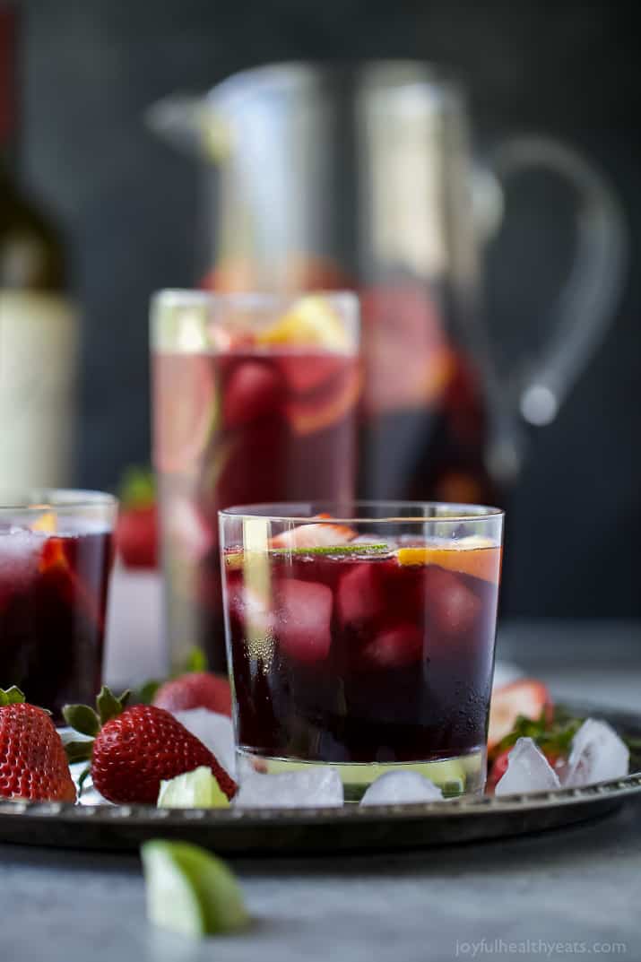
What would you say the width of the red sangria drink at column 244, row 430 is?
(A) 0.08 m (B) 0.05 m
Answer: (A) 0.08 m
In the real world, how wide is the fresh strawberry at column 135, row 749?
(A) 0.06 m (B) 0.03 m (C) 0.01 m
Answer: (B) 0.03 m
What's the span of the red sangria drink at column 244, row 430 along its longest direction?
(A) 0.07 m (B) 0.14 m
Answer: (B) 0.14 m
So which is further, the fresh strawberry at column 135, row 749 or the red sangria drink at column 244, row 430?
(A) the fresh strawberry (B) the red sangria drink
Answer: (B) the red sangria drink
